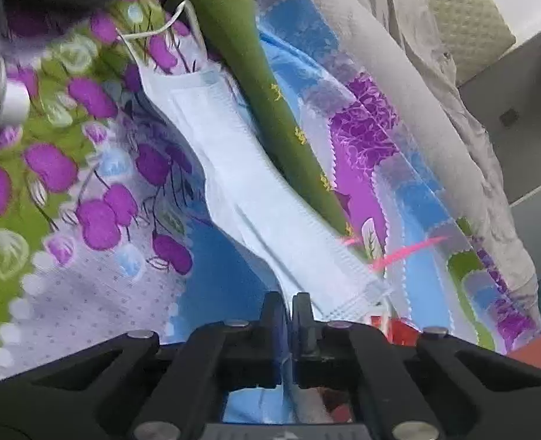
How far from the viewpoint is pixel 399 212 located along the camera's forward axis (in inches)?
18.34

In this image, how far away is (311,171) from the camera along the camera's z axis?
0.300 metres

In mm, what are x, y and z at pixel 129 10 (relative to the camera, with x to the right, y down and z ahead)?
(-89, -129, 241)

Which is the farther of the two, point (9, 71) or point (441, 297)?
point (441, 297)

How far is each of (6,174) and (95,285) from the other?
5.4 centimetres

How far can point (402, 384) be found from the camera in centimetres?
7.3

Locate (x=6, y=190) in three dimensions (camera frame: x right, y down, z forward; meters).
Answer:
(-0.098, -0.010, 0.141)

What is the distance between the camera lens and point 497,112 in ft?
6.472

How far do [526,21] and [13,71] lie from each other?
2223mm

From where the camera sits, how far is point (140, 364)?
84 millimetres

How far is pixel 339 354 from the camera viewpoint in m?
0.098

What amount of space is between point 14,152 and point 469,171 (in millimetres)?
598

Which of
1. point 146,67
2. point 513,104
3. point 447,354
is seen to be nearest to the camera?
point 447,354

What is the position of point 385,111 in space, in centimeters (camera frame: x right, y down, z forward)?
(13.2, -12.4, 48.1)

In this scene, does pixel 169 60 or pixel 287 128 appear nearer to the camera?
pixel 169 60

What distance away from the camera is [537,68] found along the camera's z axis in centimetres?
179.0

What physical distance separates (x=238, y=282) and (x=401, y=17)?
0.854m

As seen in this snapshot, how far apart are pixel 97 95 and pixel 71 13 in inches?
2.00

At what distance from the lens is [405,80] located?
51.9 cm

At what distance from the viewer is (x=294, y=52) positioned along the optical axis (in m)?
0.411

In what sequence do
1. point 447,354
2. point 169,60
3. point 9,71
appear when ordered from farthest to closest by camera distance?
point 169,60, point 9,71, point 447,354

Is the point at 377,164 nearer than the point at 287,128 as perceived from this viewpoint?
No

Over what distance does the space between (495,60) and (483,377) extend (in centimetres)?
211.5
